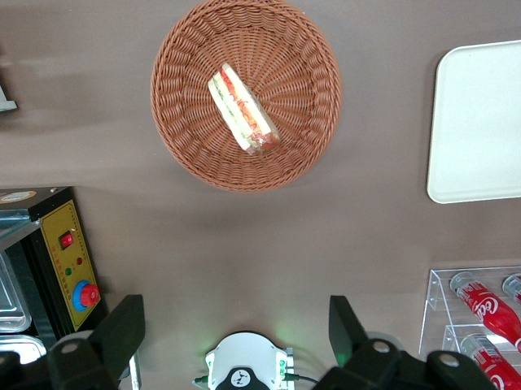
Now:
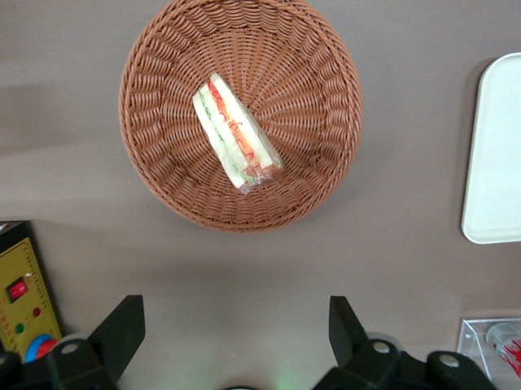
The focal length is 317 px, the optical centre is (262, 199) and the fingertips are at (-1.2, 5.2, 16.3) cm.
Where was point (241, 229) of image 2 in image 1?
[246, 189]
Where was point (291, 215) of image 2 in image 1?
[286, 177]
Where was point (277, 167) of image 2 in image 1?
[274, 137]
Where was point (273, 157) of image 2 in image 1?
[272, 128]
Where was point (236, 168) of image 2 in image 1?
[243, 135]
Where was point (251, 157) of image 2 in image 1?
[255, 126]
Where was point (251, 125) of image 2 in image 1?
[255, 103]
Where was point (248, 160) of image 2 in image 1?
[253, 129]
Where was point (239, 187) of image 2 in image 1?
[246, 149]
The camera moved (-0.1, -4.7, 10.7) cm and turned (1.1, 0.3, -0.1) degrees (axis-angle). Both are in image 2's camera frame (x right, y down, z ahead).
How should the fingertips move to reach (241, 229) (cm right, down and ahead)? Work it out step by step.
Same point in image 1: (246, 189)
Lens distortion: small
With the camera's turn undone = (246, 189) rotated by (-1.1, -0.3, 0.1) degrees = (244, 195)
Disparity in y = 195 - 229 = -34 px
Pixels from centre = 195 - 199 = -4 px
Depth = (focal length · move down - pixels from centre · move ahead) / disparity = (317 · (-4.7) - (-4) · 10.7) / (-34) = (-1489.9 - (-42.8)) / (-34) = -1447.1 / (-34) = 42.6 cm
Right of the camera = (x - centre x) · depth / focal length = (241 - 262) · 42.6 / 317 = -2.8 cm
Down from the camera = (y - centre y) · depth / focal length = (229 - 199) · 42.6 / 317 = 4.0 cm
From the fingertips = (right, down, depth) - fingertips = (-2.8, 4.0, 42.6) - (-1.2, 5.2, 16.3) = (-1.6, -1.2, 26.3) cm
Would the fingertips close on that exact spot? no
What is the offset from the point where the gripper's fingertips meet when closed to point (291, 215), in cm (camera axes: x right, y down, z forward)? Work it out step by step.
Same point in image 1: (286, 177)
Lens distortion: small
With the camera's turn undone = (286, 177) rotated by (-1.1, -0.3, 0.1) degrees = (284, 183)
Disparity in y = 183 - 215 = -32 px
Pixels from centre = 183 - 199 = -16 px
Depth = (focal length · move down - pixels from centre · move ahead) / disparity = (317 · (-4.7) - (-16) · 10.7) / (-32) = (-1489.9 - (-171.2)) / (-32) = -1318.7 / (-32) = 41.2 cm
Right of the camera = (x - centre x) · depth / focal length = (291 - 262) · 41.2 / 317 = 3.8 cm
Down from the camera = (y - centre y) · depth / focal length = (215 - 199) · 41.2 / 317 = 2.1 cm
From the fingertips = (right, down, depth) - fingertips = (3.8, 2.1, 41.2) - (-1.2, 5.2, 16.3) = (5.0, -3.1, 24.9) cm
Would the fingertips close on that exact spot? no
